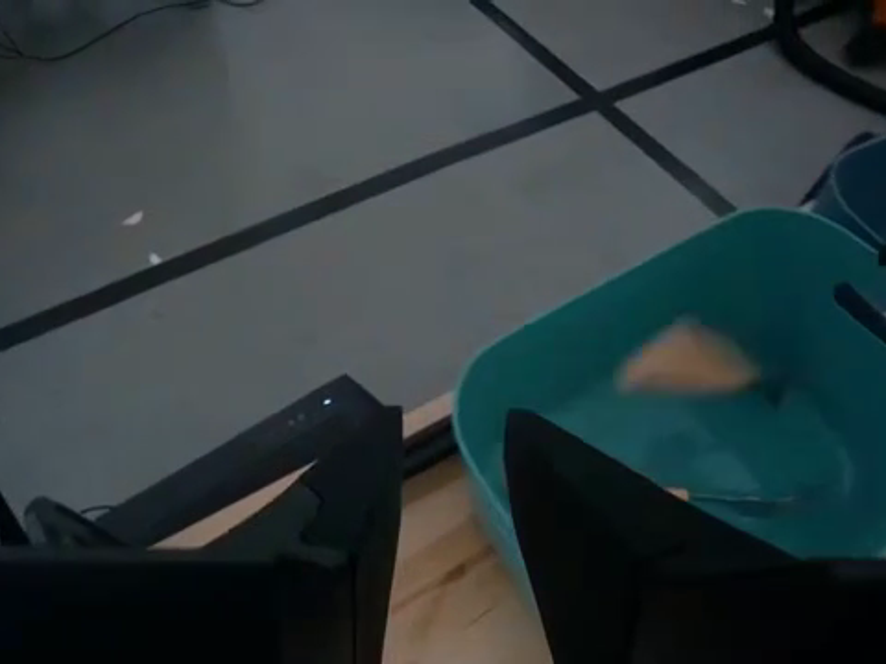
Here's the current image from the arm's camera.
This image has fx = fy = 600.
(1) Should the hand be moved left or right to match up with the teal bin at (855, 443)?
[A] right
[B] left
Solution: A
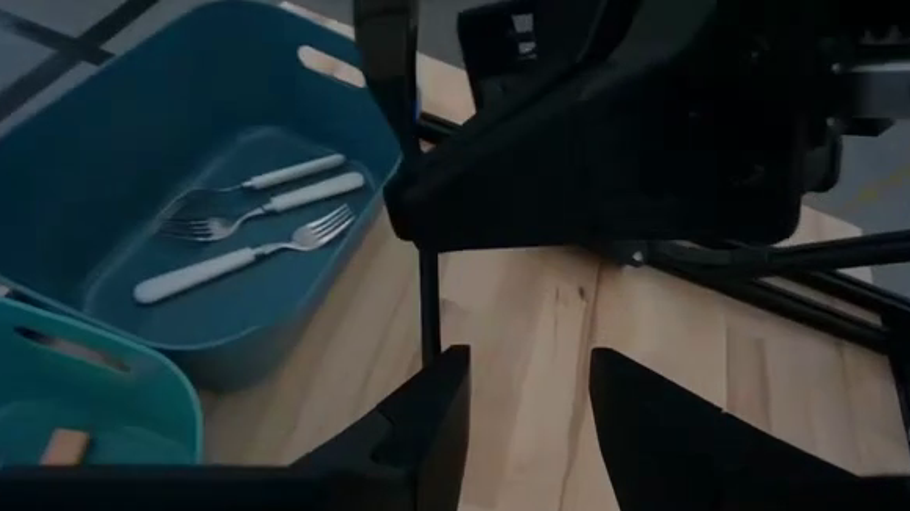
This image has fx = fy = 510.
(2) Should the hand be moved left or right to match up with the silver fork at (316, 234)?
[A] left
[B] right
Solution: A
